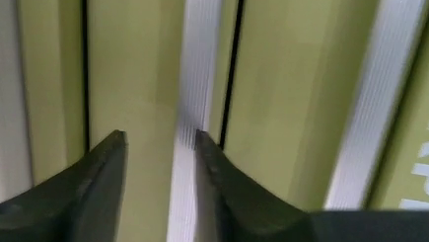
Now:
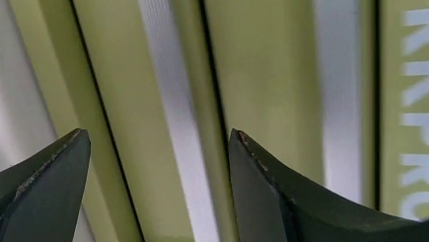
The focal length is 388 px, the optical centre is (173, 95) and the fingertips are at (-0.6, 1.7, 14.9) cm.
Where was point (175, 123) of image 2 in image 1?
[181, 134]
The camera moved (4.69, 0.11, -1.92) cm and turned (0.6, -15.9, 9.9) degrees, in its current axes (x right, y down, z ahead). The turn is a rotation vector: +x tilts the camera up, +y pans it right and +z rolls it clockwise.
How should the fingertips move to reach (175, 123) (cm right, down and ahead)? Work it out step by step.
Match in image 1: (181, 134)
Lens distortion: small
With the camera's turn undone = (181, 134) rotated by (-0.6, 15.9, -9.9) degrees = (299, 128)
Disparity in x = 299 - 175 = 124 px
Pixels from centre = 299 - 173 = 126 px
Depth = (focal length * move right - pixels from centre * move ahead) / disparity = (388 * 4.69 - 126 * (-1.92)) / 124 = (1819.72 - (-241.92)) / 124 = 2061.64 / 124 = 16.6 cm
Right of the camera = (x - centre x) * depth / focal length = (175 - 173) * 16.6 / 388 = 0.1 cm
Down from the camera = (y - centre y) * depth / focal length = (123 - 95) * 16.6 / 388 = 1.2 cm
From the fingertips = (right, down, depth) - fingertips = (0.1, 1.2, 16.6) - (-0.6, 1.7, 14.9) = (0.7, -0.5, 1.7) cm
Between the fingers? maybe
